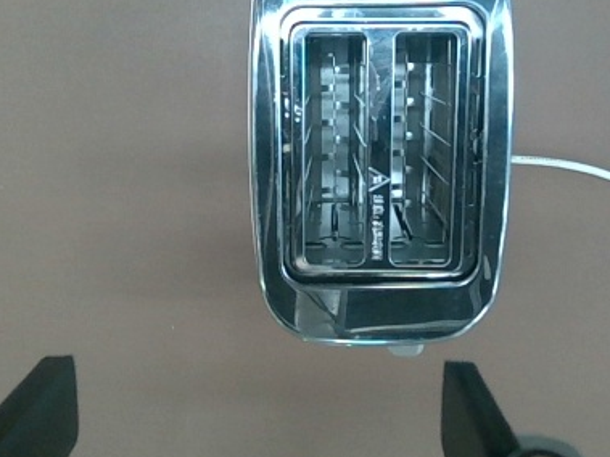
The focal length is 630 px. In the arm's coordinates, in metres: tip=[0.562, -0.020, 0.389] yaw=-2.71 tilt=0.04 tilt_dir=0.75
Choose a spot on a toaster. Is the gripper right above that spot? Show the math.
Toaster: pixel (379, 161)
Where the gripper would land: (298, 203)
Error right in the image ≈ 0.047 m
Error up in the image ≈ 0.026 m
Image right, in the arm's axes = (cos(yaw), sin(yaw)) = (cos(-2.71), sin(-2.71)) = (-0.908, -0.418)
Image up, in the arm's axes = (-sin(yaw), cos(yaw)) = (0.418, -0.908)
Move = error right * image right + error up * image up = 0.047 * (-0.908, -0.418) + 0.026 * (0.418, -0.908) = (-0.032, -0.043) m
Target = tip + move = (0.562, -0.020) + (-0.032, -0.043) = (0.530, -0.063) m
Length of the move = sqrt((-0.032)^2 + (-0.043)^2) = 0.054 m
Lined up (within 0.02 m)? 0.054 >= 0.02, so no
